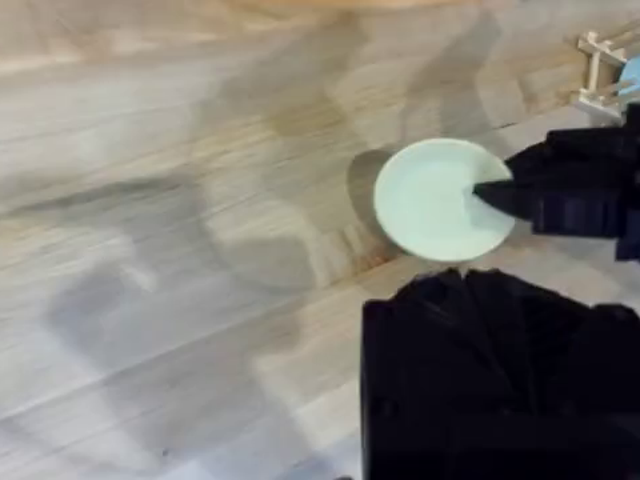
> Looking at this photo, what's the depth of point (270, 246)? Don't use digits.
forty-two centimetres
> Which one is closer to the lens, point (412, 267) or point (40, 267), in this image?
point (40, 267)
> Verify: point (540, 200) has smaller depth from the camera than point (310, 268).
yes
> Which one is closer to the lens, point (462, 235) or point (634, 104), in this image?
point (634, 104)
> Distance of point (270, 246) relative to point (462, 235)? Don't use digits.
sixteen centimetres
> how far is point (634, 104) from point (40, 267) in real life
Don't use digits.
forty-four centimetres
> If I drew a straight line from point (540, 200) to point (412, 267), how long would it be? Don't use digits.
seventeen centimetres
